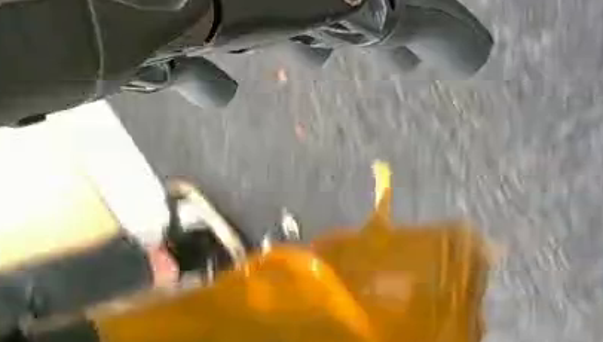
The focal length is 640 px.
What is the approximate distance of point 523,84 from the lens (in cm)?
49.1

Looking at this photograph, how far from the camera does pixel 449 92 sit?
541 mm

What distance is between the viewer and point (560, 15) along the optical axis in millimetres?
447

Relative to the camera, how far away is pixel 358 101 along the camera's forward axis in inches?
24.32

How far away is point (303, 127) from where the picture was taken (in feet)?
2.27

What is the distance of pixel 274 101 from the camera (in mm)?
708

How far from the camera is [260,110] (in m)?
0.73
